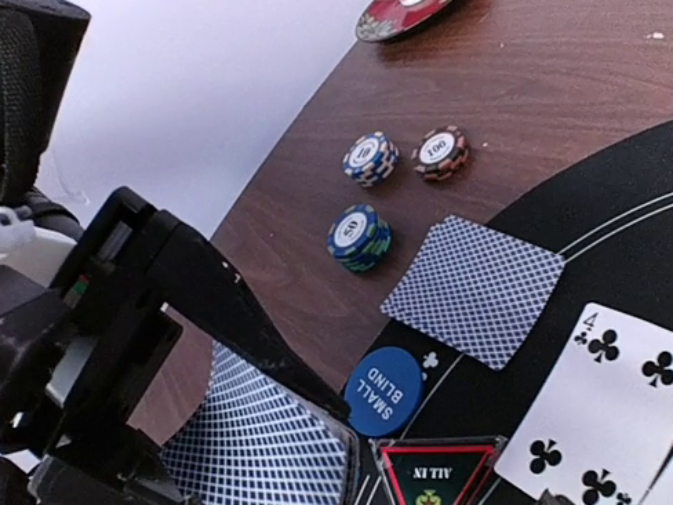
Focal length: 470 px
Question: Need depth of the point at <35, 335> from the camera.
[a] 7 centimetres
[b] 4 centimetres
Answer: a

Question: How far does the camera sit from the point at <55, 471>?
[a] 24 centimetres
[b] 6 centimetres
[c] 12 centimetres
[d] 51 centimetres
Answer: c

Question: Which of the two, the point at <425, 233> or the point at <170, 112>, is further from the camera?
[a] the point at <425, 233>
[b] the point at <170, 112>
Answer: b

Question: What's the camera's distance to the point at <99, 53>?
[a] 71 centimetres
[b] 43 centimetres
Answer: b

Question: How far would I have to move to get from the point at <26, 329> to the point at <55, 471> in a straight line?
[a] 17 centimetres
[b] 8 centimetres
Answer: b

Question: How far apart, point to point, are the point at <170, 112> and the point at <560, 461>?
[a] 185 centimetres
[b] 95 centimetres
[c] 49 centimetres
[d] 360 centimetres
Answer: c

